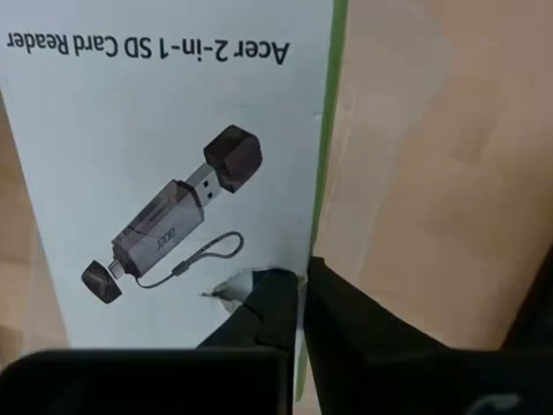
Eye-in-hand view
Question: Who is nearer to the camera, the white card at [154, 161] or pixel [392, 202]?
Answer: The white card at [154, 161].

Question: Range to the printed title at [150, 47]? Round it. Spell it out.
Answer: Eight centimetres.

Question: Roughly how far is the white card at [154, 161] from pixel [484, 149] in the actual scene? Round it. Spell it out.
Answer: Nineteen centimetres.

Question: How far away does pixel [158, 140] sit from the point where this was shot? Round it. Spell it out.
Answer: Nine centimetres.

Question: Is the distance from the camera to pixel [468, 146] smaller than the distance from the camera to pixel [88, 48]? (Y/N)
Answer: N.

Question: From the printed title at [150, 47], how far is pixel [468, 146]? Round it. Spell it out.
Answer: Nineteen centimetres.

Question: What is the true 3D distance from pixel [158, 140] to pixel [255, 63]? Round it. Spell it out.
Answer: Three centimetres.

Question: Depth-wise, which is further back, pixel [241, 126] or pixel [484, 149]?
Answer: Pixel [484, 149].

